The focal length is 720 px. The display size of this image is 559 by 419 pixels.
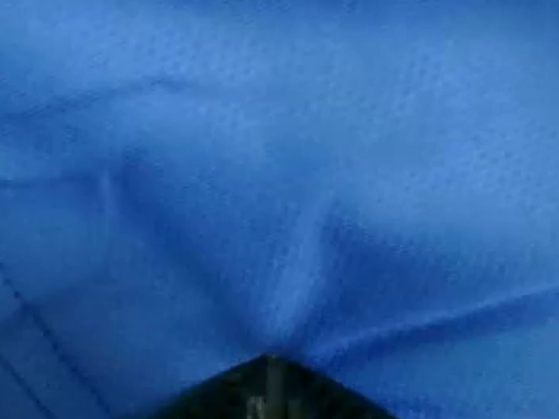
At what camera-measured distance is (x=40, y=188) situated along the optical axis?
0.12 metres

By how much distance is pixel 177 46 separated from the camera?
0.388 feet

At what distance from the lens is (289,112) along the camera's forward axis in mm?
122

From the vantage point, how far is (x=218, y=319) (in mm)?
131

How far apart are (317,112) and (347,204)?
0.02 meters

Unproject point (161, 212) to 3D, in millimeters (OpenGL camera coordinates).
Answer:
(-20, -1, -125)

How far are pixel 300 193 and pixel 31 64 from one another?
0.156 feet

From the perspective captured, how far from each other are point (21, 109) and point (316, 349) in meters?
0.07

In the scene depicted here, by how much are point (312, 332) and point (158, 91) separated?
0.05 meters

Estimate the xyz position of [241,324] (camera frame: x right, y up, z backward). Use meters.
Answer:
(-0.007, -0.021, -0.131)

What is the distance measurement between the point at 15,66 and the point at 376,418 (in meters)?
0.08

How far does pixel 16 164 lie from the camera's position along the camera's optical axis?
4.84 inches

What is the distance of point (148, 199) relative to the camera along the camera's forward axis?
124mm

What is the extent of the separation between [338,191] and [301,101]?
1.7cm

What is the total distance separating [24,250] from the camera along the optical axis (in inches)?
4.92

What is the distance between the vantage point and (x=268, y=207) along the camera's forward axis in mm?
125

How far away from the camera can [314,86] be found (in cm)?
12.1

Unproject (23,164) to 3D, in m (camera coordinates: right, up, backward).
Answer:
(-0.042, 0.007, -0.123)
